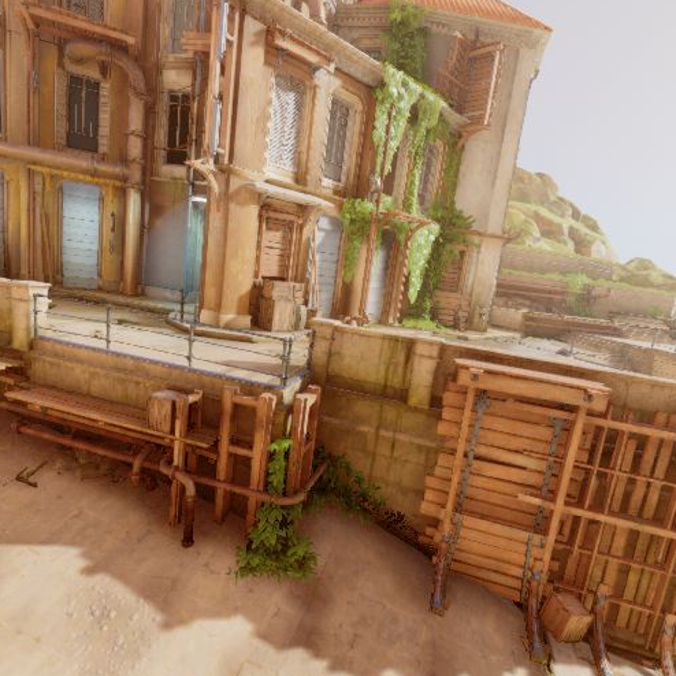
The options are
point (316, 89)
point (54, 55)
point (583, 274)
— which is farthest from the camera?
point (583, 274)

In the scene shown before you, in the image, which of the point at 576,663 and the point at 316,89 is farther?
the point at 316,89

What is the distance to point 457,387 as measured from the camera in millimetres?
8999

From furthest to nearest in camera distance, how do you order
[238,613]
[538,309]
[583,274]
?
[583,274]
[538,309]
[238,613]

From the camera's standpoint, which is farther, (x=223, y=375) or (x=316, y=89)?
(x=316, y=89)

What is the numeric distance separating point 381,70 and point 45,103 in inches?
467

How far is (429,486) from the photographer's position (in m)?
9.43

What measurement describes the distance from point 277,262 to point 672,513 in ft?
39.3

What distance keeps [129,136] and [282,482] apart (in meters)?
14.2

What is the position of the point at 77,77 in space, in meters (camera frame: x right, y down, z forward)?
(-9.54, -9.54, 16.45)

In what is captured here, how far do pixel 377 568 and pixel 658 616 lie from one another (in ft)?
18.9

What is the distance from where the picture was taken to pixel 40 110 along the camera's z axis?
15.9 meters

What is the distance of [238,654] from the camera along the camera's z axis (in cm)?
659

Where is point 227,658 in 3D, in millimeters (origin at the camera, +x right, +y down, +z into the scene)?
(-1639, 4803, 6502)

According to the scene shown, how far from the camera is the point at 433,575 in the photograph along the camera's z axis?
9022 millimetres

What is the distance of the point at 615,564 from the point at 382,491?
15.9 feet

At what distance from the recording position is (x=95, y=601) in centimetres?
689

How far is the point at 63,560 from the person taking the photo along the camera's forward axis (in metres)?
7.44

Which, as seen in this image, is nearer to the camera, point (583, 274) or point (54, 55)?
point (54, 55)

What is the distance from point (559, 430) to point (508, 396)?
3.76ft

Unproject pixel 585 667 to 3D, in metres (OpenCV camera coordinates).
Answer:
(4.52, 6.03, 7.80)

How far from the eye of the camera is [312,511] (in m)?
9.39

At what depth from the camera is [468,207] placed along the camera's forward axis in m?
19.9
